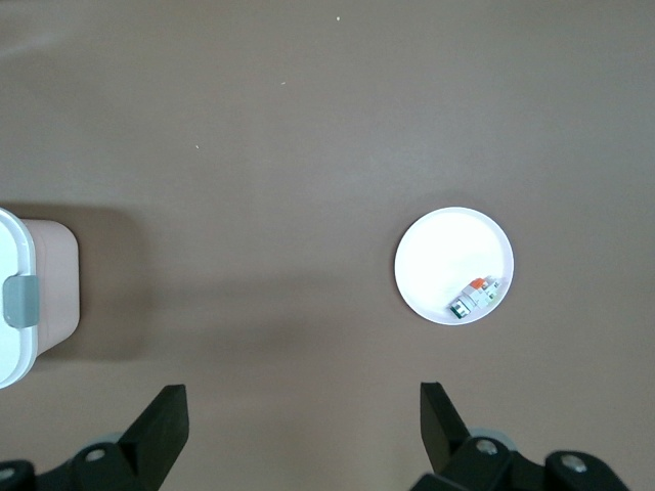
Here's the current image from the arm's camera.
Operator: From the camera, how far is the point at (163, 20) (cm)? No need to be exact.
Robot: About 61 cm from the camera.
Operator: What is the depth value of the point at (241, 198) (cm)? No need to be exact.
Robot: Somewhere near 63 cm.
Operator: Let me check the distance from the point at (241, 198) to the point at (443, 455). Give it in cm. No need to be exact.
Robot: That's roughly 56 cm.
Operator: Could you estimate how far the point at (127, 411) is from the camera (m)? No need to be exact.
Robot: I'd say 0.67 m.
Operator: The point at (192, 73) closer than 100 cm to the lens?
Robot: yes
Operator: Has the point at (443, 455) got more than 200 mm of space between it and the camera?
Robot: no
